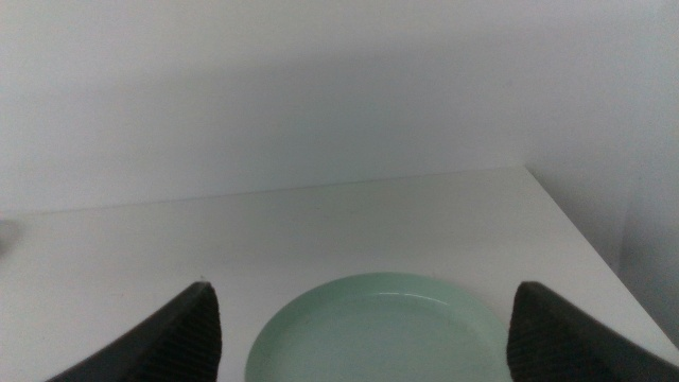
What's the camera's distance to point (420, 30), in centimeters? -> about 57.2 cm
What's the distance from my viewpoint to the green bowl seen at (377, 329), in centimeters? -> about 38.0 cm
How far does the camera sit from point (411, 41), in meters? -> about 0.578 m
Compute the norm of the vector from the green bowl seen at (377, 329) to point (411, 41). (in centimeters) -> about 35.6 cm
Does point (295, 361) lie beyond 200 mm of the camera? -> yes
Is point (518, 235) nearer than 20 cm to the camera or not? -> no
